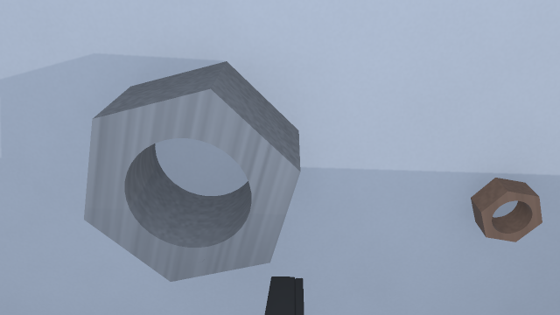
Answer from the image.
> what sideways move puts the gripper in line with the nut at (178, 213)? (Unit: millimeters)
Left: 70 millimeters
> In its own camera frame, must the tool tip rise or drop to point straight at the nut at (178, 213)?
Up
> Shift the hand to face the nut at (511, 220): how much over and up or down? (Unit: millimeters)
Right: 9 millimeters, then up: 15 millimeters
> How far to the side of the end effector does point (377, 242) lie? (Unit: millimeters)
Left: 22 millimeters
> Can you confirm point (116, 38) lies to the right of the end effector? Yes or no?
No
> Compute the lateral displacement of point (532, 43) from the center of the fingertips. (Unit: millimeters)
Right: 5 millimeters
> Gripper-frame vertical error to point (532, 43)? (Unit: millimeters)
Up: 56 millimeters
